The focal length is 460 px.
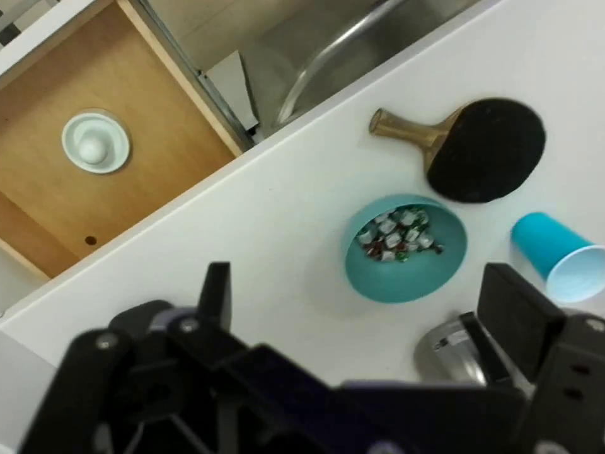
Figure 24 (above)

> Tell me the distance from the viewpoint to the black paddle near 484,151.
about 63.9 cm
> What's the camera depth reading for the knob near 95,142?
about 68.2 cm
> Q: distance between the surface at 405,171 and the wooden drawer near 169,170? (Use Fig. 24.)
about 37.8 cm
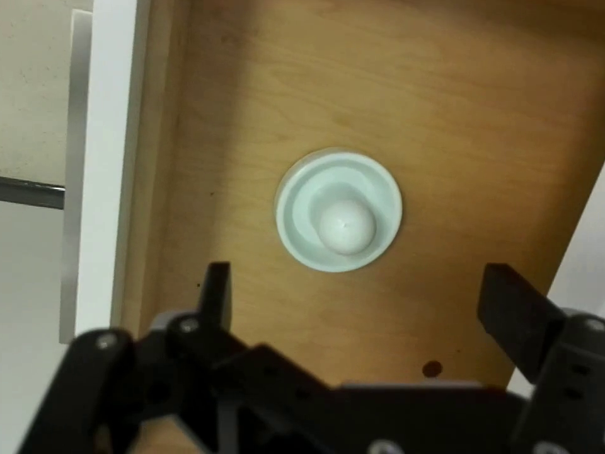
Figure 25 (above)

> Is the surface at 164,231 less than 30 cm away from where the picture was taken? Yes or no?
no
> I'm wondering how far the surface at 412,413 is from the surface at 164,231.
about 30.7 cm
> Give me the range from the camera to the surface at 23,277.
about 70.8 cm
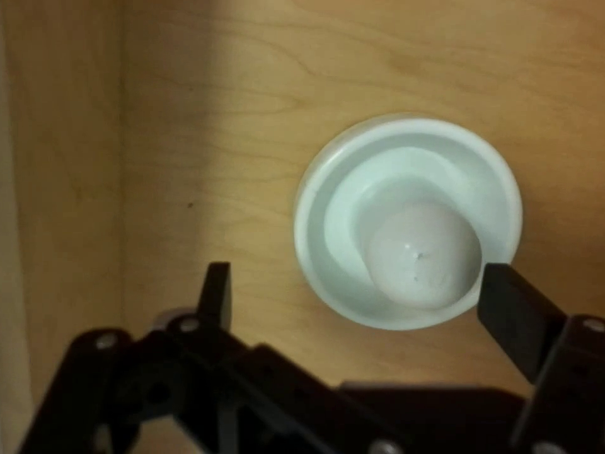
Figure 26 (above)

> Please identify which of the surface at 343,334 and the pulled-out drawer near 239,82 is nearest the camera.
the pulled-out drawer near 239,82
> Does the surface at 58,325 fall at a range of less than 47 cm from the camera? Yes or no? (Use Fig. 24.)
no
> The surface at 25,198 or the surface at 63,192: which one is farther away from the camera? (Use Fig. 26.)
the surface at 63,192
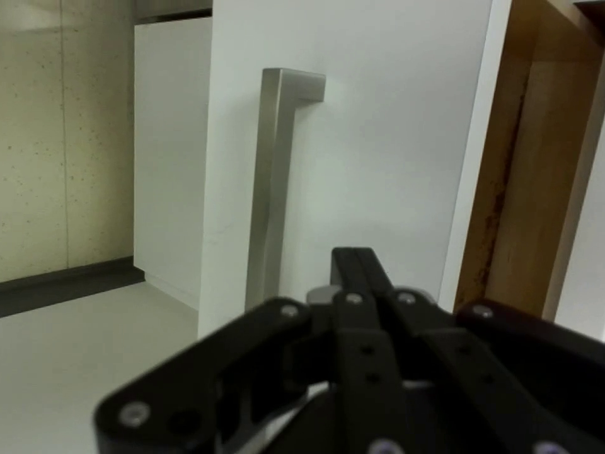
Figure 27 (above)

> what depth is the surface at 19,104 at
about 76.9 cm
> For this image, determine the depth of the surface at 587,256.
about 40.3 cm
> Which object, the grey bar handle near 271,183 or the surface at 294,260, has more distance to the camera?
the surface at 294,260
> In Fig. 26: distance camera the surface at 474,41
about 20.5 cm
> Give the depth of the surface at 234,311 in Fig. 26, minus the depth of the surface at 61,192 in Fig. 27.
-60.4 cm
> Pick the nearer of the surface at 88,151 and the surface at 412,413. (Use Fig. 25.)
the surface at 412,413
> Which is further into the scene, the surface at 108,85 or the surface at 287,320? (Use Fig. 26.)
the surface at 287,320
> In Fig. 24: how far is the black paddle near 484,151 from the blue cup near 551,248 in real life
about 17.0 cm
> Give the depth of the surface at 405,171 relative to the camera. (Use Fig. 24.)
about 64.9 cm
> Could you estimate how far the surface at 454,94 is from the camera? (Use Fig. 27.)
about 18.5 cm
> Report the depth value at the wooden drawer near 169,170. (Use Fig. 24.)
about 75.7 cm
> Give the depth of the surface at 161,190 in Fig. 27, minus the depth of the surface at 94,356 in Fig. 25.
75.8 cm
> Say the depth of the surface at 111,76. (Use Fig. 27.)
about 88.7 cm
